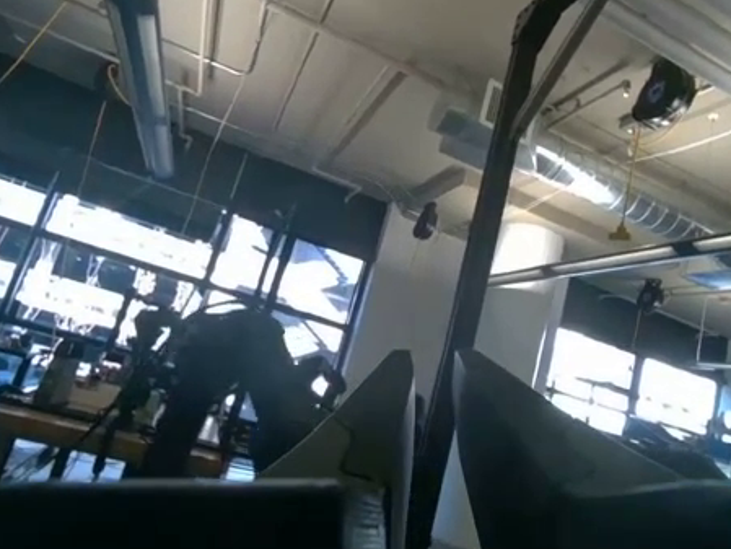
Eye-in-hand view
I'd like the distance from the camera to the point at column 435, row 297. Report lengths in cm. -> Close to 492.6 centimetres.
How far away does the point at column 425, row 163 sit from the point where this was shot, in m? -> That's 4.259 metres.
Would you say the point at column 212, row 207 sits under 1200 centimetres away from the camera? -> yes
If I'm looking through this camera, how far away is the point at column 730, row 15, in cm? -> Maybe 173.2 centimetres.
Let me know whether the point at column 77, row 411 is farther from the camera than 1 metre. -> yes
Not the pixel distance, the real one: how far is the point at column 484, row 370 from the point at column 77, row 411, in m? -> Looks like 2.238 metres.
